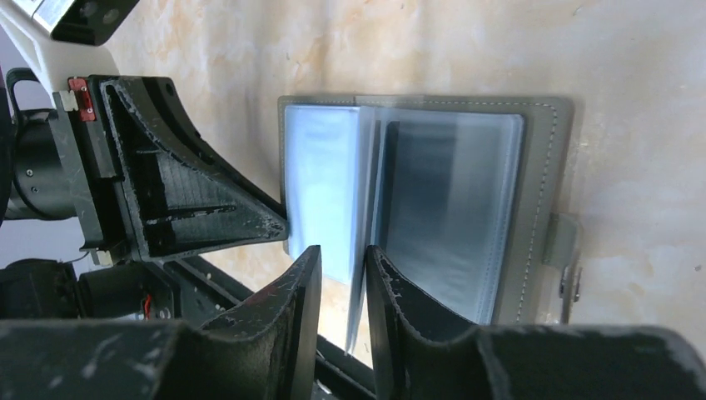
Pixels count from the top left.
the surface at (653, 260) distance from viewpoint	12 centimetres
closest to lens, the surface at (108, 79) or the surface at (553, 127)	the surface at (553, 127)
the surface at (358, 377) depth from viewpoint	23 centimetres
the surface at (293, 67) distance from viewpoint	23 centimetres
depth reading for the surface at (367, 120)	17 centimetres
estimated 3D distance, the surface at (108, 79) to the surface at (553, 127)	20 centimetres
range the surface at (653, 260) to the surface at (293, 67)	20 centimetres
